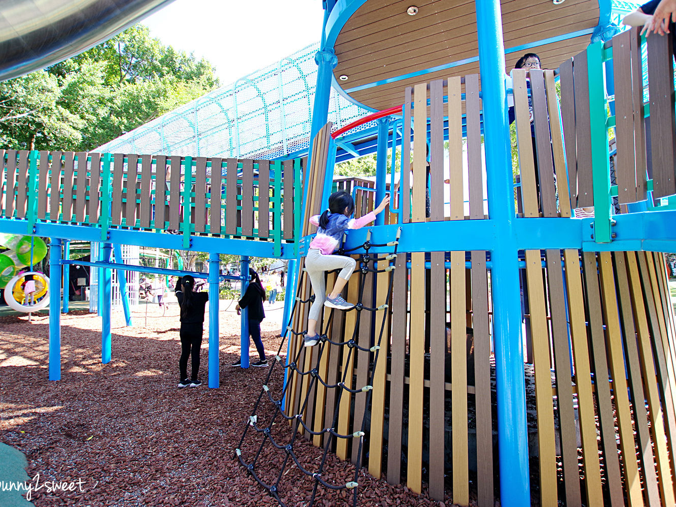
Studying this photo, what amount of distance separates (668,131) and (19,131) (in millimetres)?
20487

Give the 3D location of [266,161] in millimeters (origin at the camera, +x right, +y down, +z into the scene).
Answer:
(-1039, -1334, 5756)

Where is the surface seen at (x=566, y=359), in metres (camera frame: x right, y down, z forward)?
(1.59, 0.74, 2.74)

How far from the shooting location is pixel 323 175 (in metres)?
4.05

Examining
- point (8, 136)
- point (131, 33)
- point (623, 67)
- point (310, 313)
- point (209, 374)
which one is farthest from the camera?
point (131, 33)

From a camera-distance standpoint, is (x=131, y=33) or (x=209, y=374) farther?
(x=131, y=33)

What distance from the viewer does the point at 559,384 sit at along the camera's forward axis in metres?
2.74

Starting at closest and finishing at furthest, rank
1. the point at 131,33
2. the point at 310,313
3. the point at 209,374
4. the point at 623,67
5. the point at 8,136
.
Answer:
the point at 623,67 → the point at 310,313 → the point at 209,374 → the point at 8,136 → the point at 131,33

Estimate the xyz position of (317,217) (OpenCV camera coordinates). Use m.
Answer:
(-0.18, -0.33, 3.54)

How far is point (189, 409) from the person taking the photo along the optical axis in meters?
4.77

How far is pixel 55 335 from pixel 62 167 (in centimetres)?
270

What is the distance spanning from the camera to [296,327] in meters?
4.14

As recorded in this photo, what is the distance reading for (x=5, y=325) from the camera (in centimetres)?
1136

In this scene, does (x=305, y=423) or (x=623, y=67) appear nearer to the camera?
(x=623, y=67)

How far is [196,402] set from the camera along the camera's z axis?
4.98 meters

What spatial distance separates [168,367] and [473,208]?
232 inches

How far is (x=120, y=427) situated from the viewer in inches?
169

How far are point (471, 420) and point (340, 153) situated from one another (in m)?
7.17

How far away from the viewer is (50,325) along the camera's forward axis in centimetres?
620

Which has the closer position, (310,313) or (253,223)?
(310,313)

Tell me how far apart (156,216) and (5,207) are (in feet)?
10.8

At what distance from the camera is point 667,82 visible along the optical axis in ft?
6.78

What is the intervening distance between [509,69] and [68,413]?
776cm
